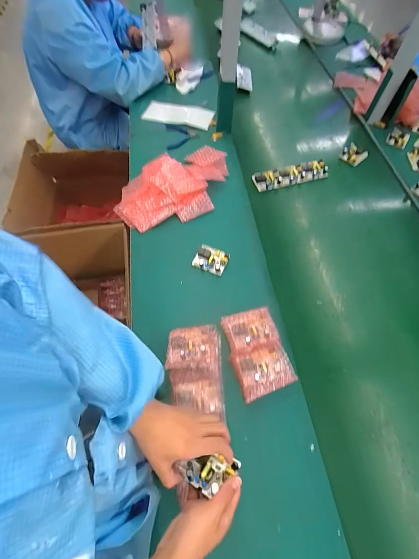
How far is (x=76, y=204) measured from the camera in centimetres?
148.3

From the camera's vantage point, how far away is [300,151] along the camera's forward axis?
7.727 feet

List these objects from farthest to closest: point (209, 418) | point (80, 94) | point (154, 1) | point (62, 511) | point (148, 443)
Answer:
point (154, 1) → point (80, 94) → point (209, 418) → point (148, 443) → point (62, 511)

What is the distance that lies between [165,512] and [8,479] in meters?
0.370

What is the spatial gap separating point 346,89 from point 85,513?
62.70 inches

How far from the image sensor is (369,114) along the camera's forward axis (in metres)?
1.019

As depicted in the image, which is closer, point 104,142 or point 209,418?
point 209,418

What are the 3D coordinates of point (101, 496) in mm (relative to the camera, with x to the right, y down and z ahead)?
(-121, 244, 309)

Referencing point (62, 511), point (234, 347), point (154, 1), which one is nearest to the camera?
point (62, 511)

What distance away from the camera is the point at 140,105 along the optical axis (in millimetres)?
1005

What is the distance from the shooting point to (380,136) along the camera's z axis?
1010mm

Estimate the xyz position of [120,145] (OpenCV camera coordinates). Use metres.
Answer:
(-0.405, -0.609, 1.245)

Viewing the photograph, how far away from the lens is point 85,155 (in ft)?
4.293

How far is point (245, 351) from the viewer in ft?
1.876

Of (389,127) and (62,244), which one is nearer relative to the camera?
(62,244)

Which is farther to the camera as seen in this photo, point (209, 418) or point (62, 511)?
point (209, 418)

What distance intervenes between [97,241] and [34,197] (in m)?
0.817

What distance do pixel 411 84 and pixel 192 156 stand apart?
760 mm

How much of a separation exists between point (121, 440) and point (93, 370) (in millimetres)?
96

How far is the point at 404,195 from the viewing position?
0.930 metres

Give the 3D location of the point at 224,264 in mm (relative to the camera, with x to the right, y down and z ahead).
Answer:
(39, -38, 704)

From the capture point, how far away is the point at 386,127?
3.335 ft

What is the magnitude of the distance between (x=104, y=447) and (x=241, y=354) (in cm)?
31.0
